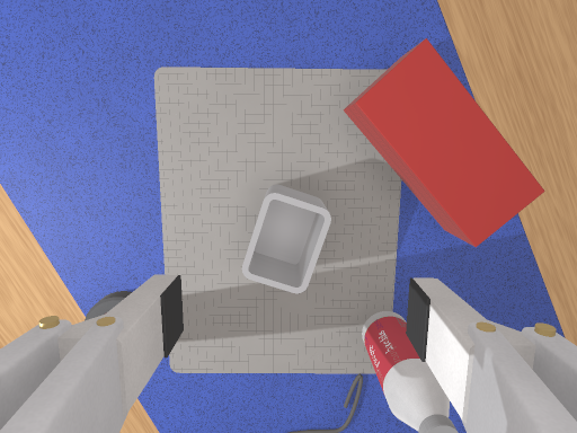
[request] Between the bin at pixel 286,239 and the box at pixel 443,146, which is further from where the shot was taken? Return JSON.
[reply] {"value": "bin"}
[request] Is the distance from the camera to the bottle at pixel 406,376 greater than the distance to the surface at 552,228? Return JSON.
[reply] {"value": false}
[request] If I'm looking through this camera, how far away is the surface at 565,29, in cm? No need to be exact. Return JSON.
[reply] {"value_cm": 105}
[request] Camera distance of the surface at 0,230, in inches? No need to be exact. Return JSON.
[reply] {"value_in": 45}
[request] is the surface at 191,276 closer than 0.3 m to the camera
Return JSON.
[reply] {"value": false}
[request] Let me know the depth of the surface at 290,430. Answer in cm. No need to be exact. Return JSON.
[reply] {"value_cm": 52}
